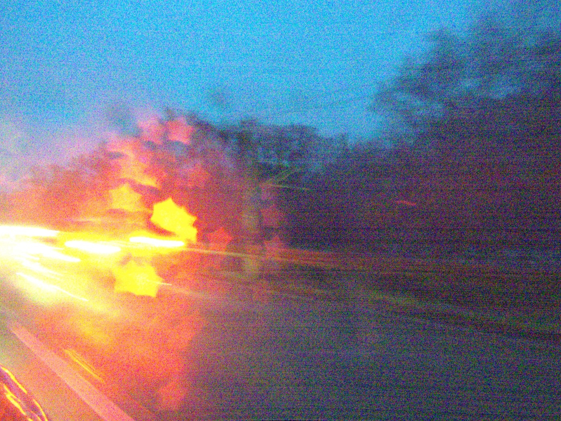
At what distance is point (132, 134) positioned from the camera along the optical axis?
53475 mm

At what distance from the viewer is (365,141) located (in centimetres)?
4503

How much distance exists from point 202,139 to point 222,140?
2706mm

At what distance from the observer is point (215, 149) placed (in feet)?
155

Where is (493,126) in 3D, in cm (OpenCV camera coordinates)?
(1453, -557, 2348)

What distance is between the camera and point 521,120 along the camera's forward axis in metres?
17.9

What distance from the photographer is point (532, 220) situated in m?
32.3

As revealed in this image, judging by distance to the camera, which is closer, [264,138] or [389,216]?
[389,216]

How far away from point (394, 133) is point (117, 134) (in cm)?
4093

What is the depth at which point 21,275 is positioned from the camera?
350 inches

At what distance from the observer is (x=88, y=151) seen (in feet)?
223

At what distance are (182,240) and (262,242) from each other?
8.07ft

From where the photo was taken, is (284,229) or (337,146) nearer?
(284,229)

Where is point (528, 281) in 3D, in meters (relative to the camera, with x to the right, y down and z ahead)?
(3.21, 0.89, 4.45)

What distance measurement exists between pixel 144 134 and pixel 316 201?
30.5 metres

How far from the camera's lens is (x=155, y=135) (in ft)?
160

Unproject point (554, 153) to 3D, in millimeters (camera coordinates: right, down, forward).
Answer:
(22310, -4480, 27899)

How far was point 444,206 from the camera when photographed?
24733 millimetres

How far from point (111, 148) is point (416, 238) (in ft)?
175

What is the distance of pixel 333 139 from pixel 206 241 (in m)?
50.1

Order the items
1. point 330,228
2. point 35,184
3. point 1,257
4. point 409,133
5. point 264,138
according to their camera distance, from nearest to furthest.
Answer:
point 1,257
point 330,228
point 409,133
point 264,138
point 35,184

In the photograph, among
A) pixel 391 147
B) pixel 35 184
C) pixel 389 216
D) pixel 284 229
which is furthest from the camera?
pixel 35 184

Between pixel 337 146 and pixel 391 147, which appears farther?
pixel 337 146
